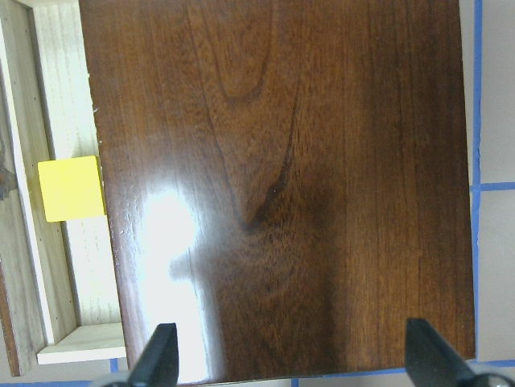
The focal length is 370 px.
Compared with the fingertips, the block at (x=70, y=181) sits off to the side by 0.17 metres to the left.
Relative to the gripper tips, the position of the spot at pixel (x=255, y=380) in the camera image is lower.
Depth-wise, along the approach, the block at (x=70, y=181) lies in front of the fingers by 0.15 metres.
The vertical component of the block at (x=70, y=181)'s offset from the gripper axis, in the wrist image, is 0.05 metres up.
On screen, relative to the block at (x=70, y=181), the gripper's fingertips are lower.
